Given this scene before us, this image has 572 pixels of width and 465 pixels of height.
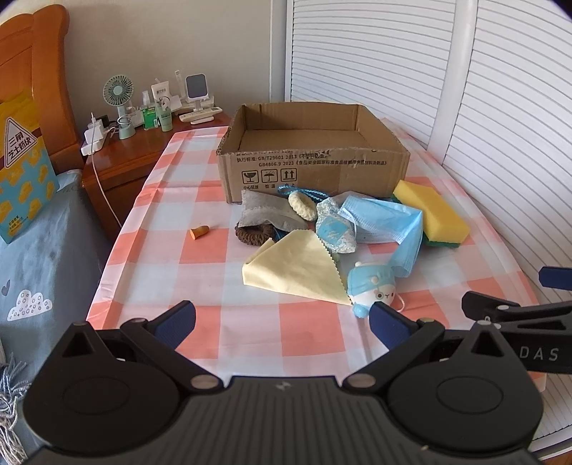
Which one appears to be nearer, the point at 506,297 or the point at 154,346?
the point at 154,346

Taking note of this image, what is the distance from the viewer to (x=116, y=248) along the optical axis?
0.300 meters

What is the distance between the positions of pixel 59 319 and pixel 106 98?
2.102 ft

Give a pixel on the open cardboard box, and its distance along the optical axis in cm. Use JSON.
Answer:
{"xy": [315, 168], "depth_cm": 31.8}

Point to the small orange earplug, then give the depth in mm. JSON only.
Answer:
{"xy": [199, 233], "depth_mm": 307}

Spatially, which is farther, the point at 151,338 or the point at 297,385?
the point at 151,338

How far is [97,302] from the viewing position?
0.239 meters

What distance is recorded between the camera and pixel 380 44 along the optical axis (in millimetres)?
529

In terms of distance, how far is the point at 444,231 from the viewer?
0.872ft

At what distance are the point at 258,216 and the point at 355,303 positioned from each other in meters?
0.143

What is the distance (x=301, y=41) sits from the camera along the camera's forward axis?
80.0 centimetres

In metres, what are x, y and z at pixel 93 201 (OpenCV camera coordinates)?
(-0.504, -0.100, 0.577)

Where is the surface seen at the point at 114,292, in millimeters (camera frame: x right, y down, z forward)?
(-180, 58, 242)

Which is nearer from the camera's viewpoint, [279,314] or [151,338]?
[151,338]

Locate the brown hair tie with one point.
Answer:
[252,236]

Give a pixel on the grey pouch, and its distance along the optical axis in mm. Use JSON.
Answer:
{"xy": [265, 215], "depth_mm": 298}

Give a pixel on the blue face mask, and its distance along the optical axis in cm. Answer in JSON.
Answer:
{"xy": [379, 222], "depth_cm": 27.8}

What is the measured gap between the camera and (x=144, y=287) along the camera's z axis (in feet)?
0.840

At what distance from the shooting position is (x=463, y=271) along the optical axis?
0.872 feet

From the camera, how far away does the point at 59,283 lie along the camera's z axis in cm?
35.5

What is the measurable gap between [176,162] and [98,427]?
463 millimetres

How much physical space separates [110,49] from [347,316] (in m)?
1.049

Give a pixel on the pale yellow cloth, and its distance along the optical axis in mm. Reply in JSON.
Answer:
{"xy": [297, 268], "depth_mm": 258}
